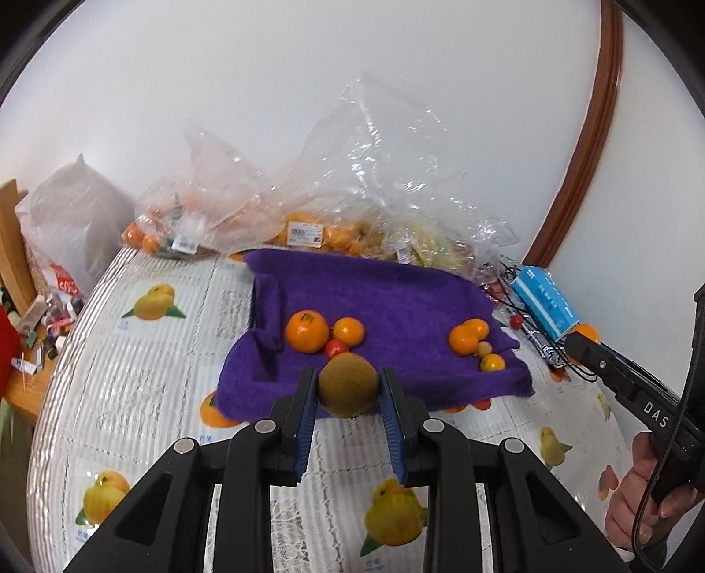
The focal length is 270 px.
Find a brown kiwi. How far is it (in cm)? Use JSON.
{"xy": [347, 390], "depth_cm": 10.4}
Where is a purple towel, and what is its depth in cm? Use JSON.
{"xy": [396, 291], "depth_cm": 40.2}
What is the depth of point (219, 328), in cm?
27.4
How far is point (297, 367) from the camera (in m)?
0.262
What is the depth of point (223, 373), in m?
0.209
